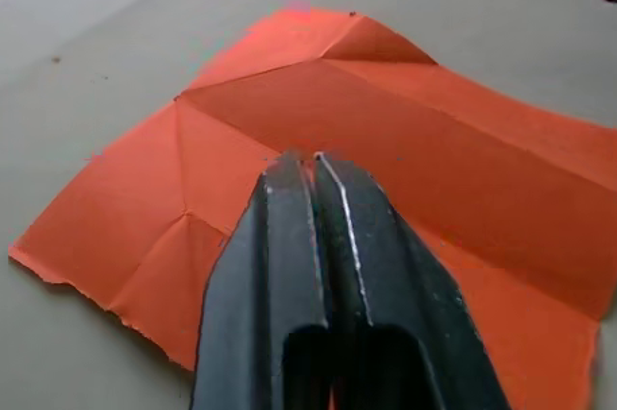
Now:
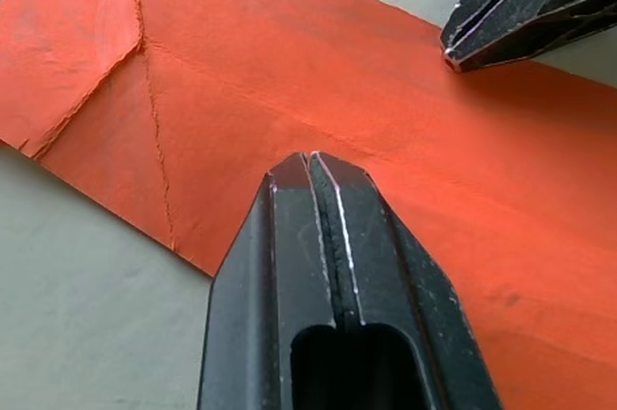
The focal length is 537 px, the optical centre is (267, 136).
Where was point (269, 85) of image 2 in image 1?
hidden
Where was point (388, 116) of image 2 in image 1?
hidden
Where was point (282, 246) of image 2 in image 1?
on the gripper
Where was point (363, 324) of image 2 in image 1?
on the gripper
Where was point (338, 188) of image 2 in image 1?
on the gripper
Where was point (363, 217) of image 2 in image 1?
on the gripper
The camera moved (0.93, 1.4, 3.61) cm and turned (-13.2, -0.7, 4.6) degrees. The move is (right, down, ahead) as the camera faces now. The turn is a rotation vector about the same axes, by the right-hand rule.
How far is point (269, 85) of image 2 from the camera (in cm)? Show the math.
Same point in image 1: hidden, so can't triangulate
Depth ≈ 11.1 cm
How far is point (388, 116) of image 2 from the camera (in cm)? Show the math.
Same point in image 1: hidden, so can't triangulate
Depth ≈ 10.8 cm
